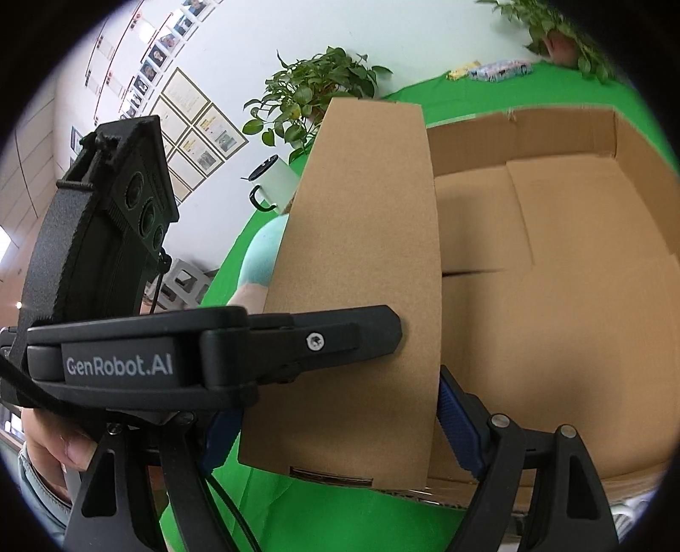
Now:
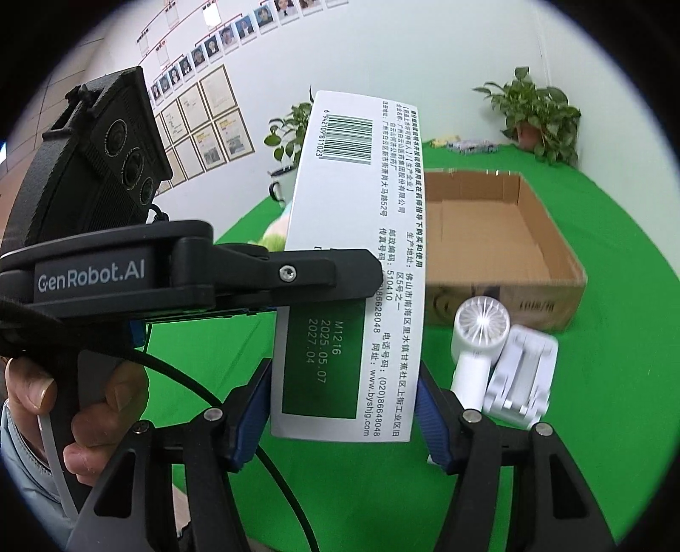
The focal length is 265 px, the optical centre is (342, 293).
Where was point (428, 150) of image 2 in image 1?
[447, 85]
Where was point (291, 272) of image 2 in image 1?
moved
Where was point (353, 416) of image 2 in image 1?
out of view
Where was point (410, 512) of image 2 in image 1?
out of view
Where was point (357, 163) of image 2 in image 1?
out of view
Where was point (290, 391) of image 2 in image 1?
moved
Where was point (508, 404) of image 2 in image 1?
out of view
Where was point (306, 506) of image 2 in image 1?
out of view
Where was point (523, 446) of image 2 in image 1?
on the gripper
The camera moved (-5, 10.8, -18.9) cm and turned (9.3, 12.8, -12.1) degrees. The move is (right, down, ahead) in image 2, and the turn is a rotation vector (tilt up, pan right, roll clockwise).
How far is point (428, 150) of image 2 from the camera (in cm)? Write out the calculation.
Match in image 1: (447, 85)
Lens distortion: too large to triangulate
Depth: about 103.4 cm
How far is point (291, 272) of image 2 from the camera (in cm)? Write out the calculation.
Match in image 1: it moved, so can't triangulate
Depth: about 8.8 cm
